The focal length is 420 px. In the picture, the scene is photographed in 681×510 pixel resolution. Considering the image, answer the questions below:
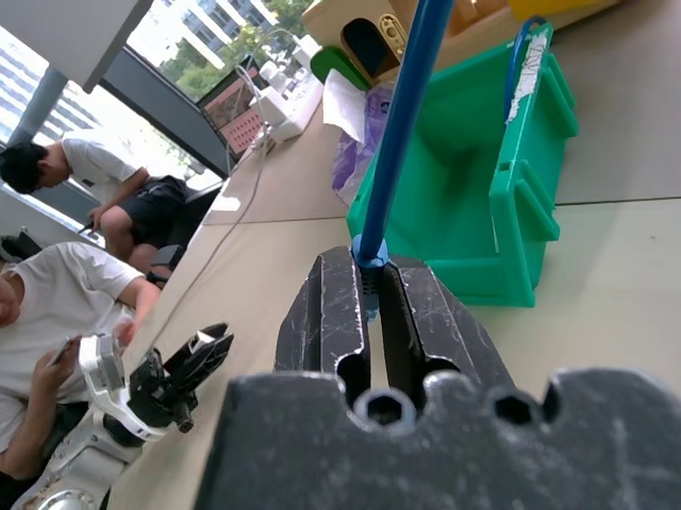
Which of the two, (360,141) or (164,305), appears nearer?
(360,141)

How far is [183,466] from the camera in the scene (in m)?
0.395

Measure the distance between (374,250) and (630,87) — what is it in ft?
1.014

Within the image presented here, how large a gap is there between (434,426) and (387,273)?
0.142 feet

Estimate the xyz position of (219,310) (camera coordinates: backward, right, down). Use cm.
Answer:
(-54.8, -14.7, 7.2)

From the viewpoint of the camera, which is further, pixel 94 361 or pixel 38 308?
pixel 38 308

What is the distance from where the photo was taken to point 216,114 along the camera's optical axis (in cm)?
101.9

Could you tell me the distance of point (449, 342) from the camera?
65 millimetres

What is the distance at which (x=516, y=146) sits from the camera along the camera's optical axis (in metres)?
0.231

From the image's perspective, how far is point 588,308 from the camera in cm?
22.9

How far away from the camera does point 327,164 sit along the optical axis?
582 mm

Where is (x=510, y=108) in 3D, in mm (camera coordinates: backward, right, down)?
(-266, 113, -94)

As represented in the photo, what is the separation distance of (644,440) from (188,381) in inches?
16.15

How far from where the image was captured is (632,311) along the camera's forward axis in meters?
0.214

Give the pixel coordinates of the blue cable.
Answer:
(401, 117)

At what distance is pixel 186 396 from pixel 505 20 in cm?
46.2

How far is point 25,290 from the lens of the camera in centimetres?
93.5

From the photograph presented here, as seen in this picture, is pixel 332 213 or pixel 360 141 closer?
pixel 360 141
